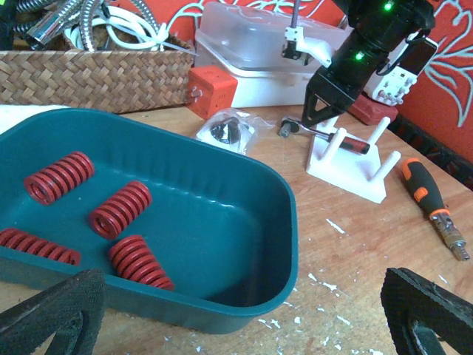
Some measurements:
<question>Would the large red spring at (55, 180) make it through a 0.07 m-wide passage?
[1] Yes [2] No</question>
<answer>[1]</answer>
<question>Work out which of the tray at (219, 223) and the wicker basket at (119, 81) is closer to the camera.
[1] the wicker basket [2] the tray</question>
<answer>[2]</answer>
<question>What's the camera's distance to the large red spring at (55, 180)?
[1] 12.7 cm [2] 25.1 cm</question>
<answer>[2]</answer>
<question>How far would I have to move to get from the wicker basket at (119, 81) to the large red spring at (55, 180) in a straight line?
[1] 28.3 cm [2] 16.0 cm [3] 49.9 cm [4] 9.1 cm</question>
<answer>[2]</answer>
